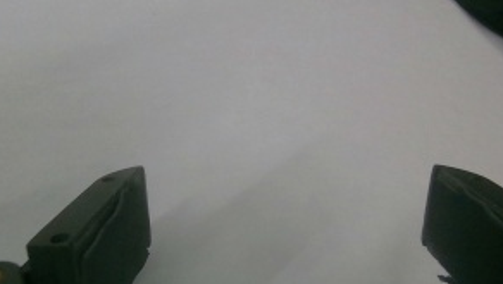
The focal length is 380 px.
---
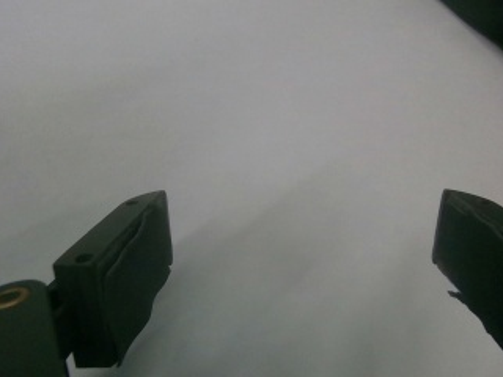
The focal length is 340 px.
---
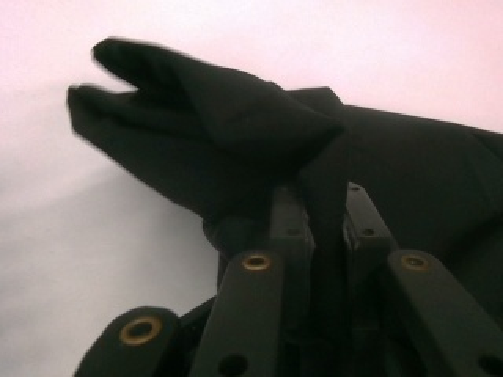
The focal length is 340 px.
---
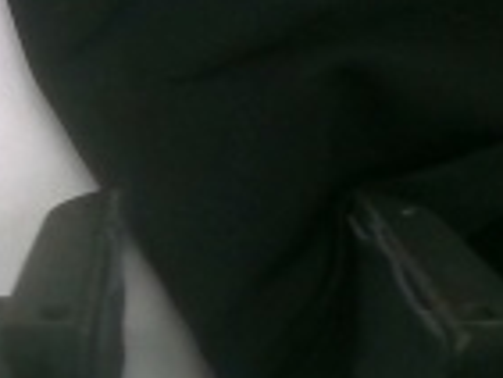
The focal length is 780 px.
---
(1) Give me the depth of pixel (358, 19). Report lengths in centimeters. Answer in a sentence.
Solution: The camera's distance to pixel (358, 19) comes out to 16.6 centimetres.
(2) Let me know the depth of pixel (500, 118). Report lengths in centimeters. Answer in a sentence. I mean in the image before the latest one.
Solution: Along the camera's viewing axis, pixel (500, 118) is 24.8 centimetres out.
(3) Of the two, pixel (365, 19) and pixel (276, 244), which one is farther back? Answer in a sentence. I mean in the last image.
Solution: Of the pair pixel (365, 19) and pixel (276, 244), the one farther out is pixel (365, 19).
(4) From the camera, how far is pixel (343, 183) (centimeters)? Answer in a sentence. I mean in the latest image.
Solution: The photo places pixel (343, 183) at a depth of 13.8 centimetres.
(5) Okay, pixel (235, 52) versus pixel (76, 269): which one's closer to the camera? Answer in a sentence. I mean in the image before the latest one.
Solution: Depth-wise, of pixel (235, 52) and pixel (76, 269), the nearer is pixel (76, 269).
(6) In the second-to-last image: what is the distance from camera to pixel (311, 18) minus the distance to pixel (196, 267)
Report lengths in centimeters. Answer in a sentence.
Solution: Seen from the camera, pixel (311, 18) lies further off than pixel (196, 267) by about 8.2 centimetres.
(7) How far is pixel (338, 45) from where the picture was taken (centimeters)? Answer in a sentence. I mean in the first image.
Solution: The camera is separated from pixel (338, 45) by 19.0 centimetres.
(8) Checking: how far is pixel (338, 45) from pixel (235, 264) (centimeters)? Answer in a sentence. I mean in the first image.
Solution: In the real scene, pixel (338, 45) and pixel (235, 264) are separated by 12.2 centimetres, point to point.
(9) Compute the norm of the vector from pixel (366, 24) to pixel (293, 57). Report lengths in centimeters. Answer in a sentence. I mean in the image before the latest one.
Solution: Pixel (293, 57) lies at a distance from pixel (366, 24) of about 7.8 centimetres.
